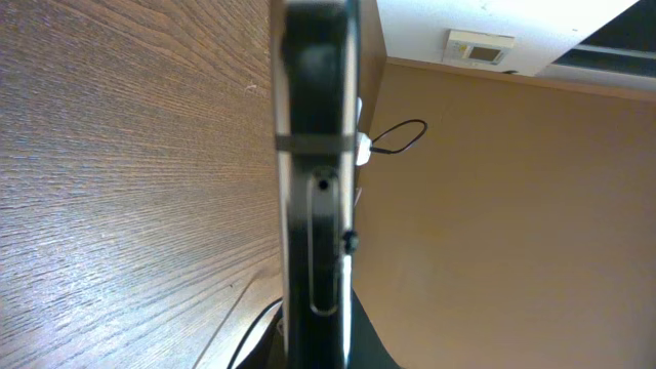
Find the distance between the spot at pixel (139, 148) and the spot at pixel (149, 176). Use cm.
1.8 cm.
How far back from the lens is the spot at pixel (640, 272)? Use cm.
76.6 cm.
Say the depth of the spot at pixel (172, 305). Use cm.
22.5 cm.
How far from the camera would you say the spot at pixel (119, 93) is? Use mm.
149 mm.
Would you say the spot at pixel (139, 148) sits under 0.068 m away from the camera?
No.
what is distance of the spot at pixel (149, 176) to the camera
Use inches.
7.0 in.
